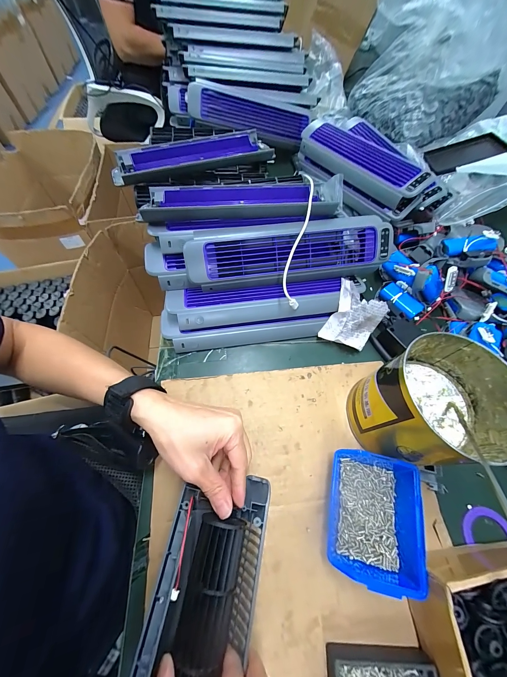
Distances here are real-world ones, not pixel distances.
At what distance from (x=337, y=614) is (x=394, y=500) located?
122 mm

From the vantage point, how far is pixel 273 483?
11.36 inches

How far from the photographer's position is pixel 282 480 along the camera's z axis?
290 millimetres

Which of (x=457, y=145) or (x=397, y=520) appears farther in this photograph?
(x=457, y=145)

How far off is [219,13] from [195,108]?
0.15 metres

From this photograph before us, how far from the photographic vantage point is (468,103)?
52.3 centimetres

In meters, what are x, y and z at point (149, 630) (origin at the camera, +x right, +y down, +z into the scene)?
(-0.083, 0.233, 0.194)

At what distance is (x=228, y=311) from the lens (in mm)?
347

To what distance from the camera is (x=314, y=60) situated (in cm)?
57.4

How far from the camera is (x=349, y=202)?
0.47 meters

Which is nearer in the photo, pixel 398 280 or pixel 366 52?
pixel 398 280

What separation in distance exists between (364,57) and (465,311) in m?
1.32

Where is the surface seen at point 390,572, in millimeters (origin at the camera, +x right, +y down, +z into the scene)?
(135, 229, 238)

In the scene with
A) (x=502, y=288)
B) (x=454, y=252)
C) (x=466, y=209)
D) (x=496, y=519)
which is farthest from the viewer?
(x=466, y=209)

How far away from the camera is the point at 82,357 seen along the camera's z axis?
266 mm

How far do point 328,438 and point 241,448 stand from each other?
0.14 m

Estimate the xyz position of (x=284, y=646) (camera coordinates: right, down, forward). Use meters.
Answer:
(0.029, 0.288, 0.227)

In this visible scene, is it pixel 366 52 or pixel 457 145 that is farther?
pixel 366 52

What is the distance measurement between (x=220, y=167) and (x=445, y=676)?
67.9cm

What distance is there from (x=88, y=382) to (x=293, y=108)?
659 mm

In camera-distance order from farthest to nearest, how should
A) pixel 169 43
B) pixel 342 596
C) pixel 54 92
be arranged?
1. pixel 54 92
2. pixel 169 43
3. pixel 342 596

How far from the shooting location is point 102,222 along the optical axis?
2.458ft

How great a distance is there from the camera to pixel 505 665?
7.41 inches
